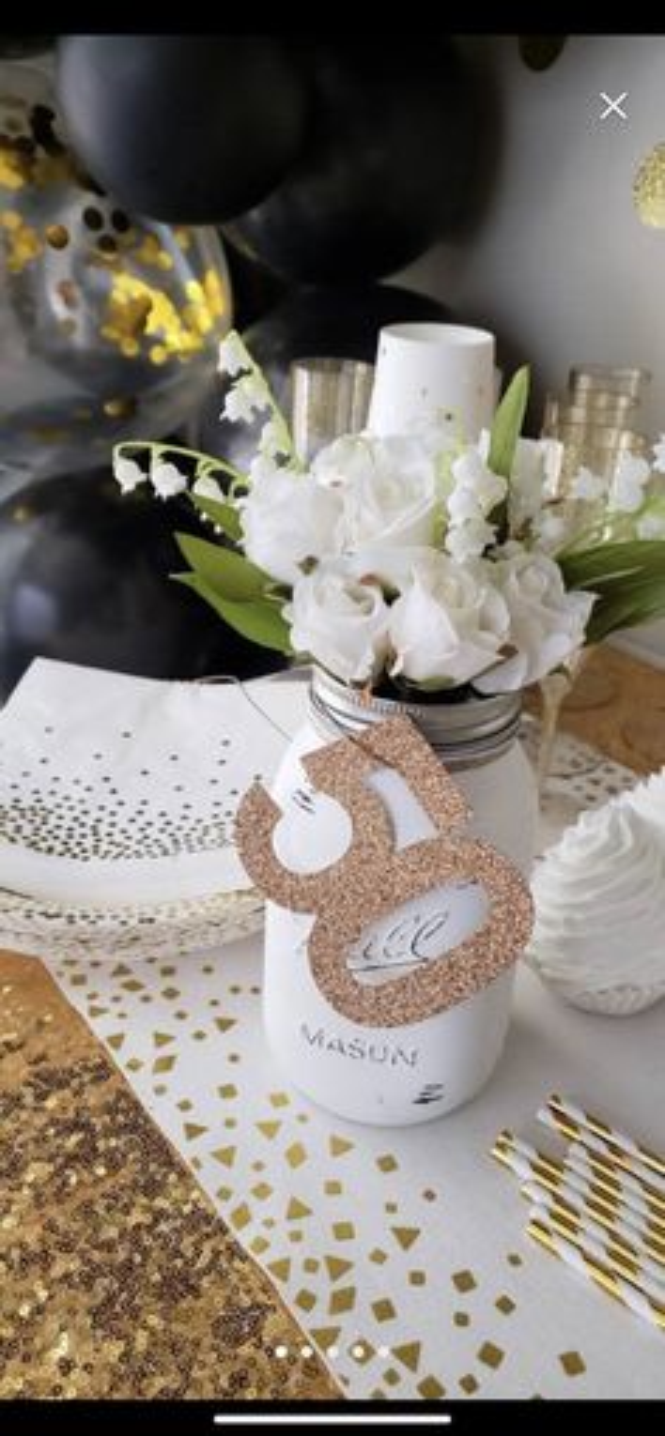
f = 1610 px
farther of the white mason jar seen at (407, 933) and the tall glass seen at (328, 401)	The tall glass
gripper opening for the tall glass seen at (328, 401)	4.8 centimeters
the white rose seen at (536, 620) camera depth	52.8 centimeters
